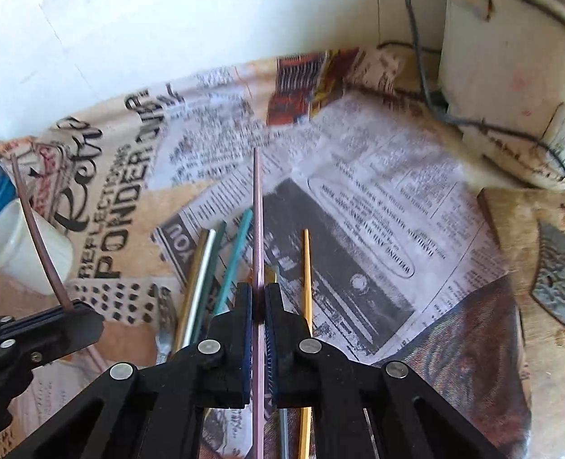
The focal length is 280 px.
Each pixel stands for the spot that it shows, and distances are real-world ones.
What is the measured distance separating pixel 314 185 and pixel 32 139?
0.521 meters

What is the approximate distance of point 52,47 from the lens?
234mm

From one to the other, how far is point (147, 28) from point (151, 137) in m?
0.161

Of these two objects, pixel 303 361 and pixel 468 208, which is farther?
pixel 468 208

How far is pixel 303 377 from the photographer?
0.072 m

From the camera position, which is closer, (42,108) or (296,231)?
(296,231)

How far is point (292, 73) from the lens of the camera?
33.2 centimetres

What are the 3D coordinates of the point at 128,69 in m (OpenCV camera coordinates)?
(-0.217, -0.234, 0.310)

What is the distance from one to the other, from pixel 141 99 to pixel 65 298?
326 mm

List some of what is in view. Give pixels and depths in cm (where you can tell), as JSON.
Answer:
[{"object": "pale pink chopstick", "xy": [259, 214]}, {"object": "brown chopstick", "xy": [35, 232]}, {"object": "yellow chopstick", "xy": [307, 277], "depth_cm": 21.9}, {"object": "wooden board", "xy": [554, 359]}]

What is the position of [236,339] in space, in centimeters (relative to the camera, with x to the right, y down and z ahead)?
(-1.4, 3.5, 8.3)

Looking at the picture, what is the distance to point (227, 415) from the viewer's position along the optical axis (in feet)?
0.573

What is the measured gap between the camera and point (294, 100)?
1.121ft

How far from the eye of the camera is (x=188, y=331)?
207 mm

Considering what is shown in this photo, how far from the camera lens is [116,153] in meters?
0.350

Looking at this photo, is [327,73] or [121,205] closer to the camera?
[121,205]

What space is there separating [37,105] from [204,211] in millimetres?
399

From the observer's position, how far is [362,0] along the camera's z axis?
25.7cm
